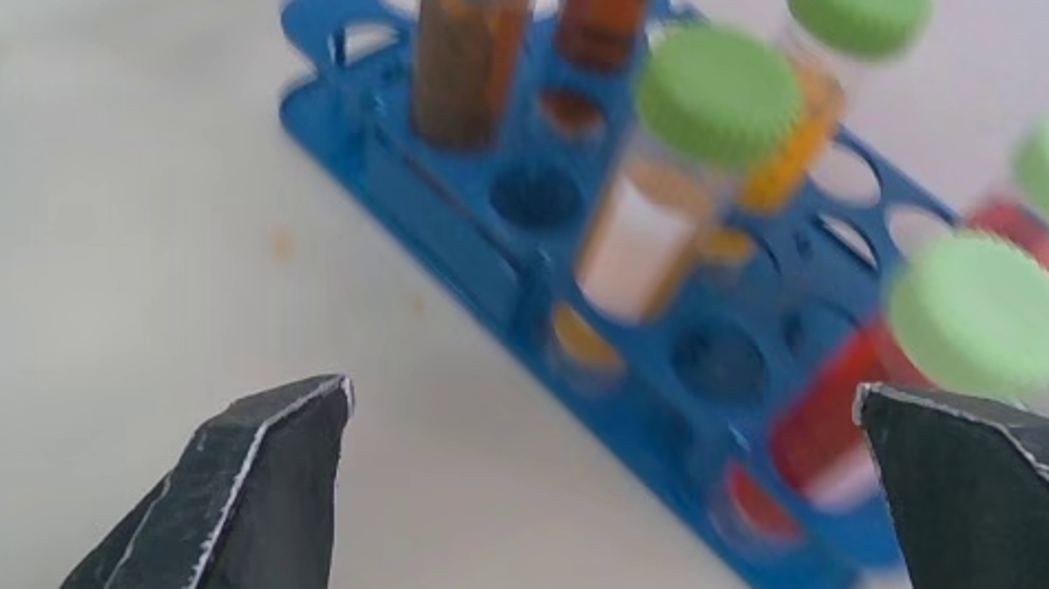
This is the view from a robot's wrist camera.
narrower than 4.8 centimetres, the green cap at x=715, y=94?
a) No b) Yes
b
